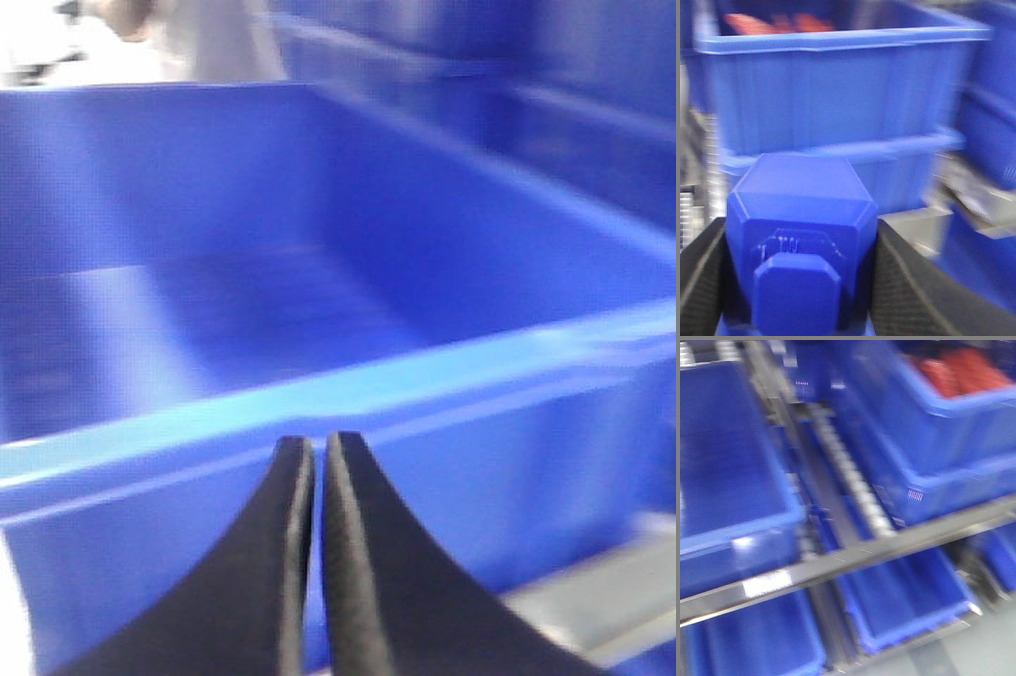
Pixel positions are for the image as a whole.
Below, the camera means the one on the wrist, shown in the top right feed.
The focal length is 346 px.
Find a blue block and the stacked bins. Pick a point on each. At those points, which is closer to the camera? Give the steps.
Blue block: pixel (800, 200), depth: about 10.1 cm
Stacked bins: pixel (843, 91), depth: about 44.7 cm
Compare the depths: 10.1 < 44.7
Closer: blue block
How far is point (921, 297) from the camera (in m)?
0.07
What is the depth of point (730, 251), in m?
0.10
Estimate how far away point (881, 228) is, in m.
0.11
